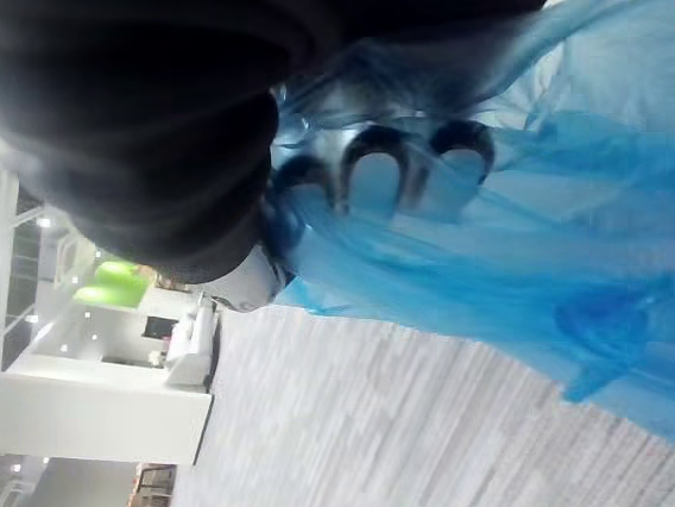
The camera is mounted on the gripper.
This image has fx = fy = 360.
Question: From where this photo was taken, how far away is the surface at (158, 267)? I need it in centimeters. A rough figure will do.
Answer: 7

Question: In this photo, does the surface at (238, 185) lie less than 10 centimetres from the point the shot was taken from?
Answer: yes

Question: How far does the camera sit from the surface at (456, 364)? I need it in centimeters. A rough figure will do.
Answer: 96

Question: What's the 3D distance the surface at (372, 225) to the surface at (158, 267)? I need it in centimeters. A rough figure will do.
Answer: 9

